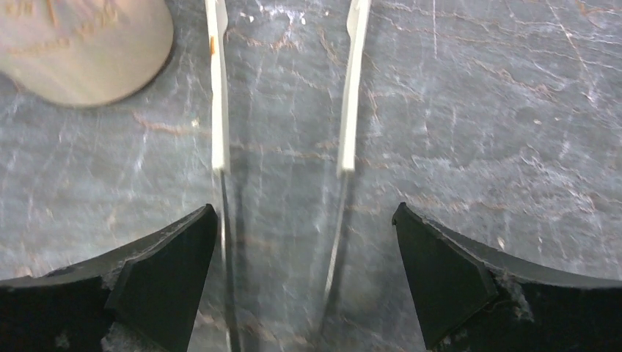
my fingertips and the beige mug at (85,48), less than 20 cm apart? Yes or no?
Yes.
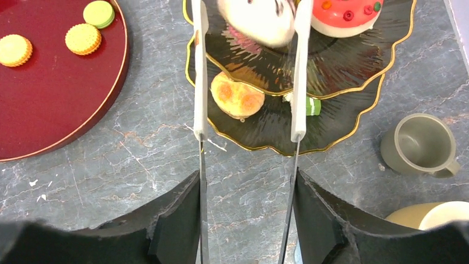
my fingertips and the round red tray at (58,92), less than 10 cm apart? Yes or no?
No.
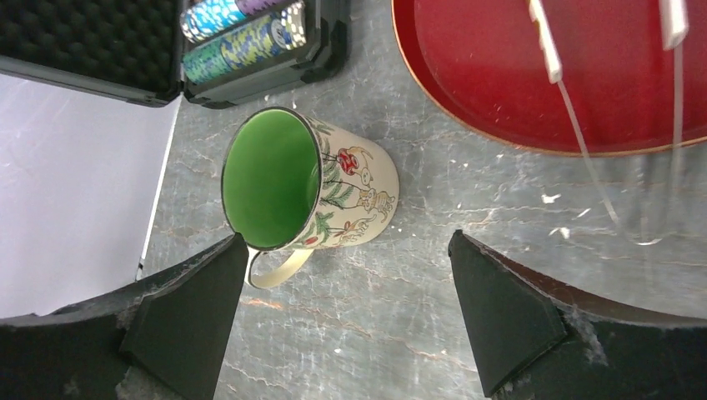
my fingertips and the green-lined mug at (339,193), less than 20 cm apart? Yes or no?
Yes.
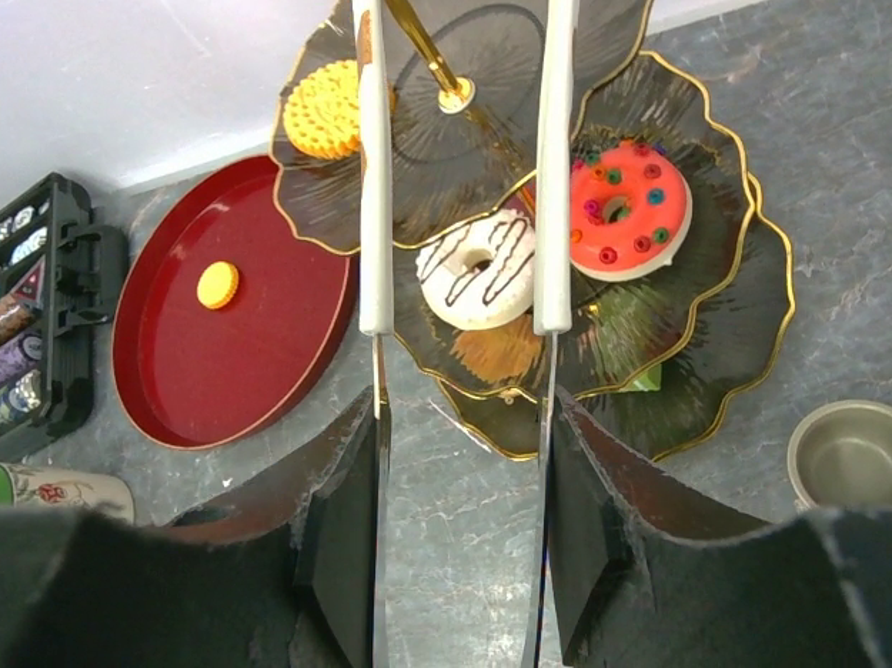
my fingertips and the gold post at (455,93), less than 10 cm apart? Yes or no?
No.
